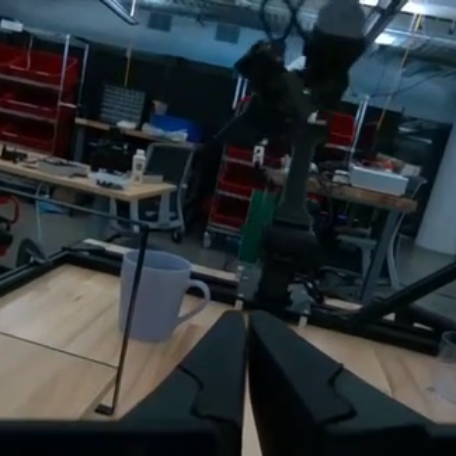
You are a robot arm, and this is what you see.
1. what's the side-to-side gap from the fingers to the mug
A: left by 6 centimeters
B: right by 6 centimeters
A
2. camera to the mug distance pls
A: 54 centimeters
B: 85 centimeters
A
